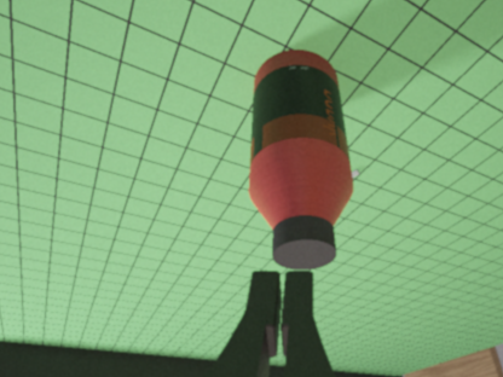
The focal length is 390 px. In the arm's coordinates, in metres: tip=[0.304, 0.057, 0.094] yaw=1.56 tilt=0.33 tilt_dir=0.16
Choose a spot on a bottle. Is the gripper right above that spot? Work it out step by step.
Bottle: at (299, 157)
Spot straight below the gripper: (280, 34)
Error right in the picture ≈ 0.007 m
Error up in the picture ≈ -0.009 m
Picture right, in the arm's axes = (cos(yaw), sin(yaw)) = (cos(1.56), sin(1.56)) = (0.011, 1.000)
Picture up, in the arm's axes = (-sin(yaw), cos(yaw)) = (-1.000, 0.011)
Move = error right × picture right + error up × picture up = 0.007 × (0.011, 1.000) + (-0.009) × (-1.000, 0.011) = (0.009, 0.007) m
New position = tip + move = (0.304, 0.057) + (0.009, 0.007) = (0.313, 0.064) m
Length of the move = √(0.009² + 0.007²) = 0.011 m
Lined up (within 0.02 m)? 0.011 < 0.02, so yes
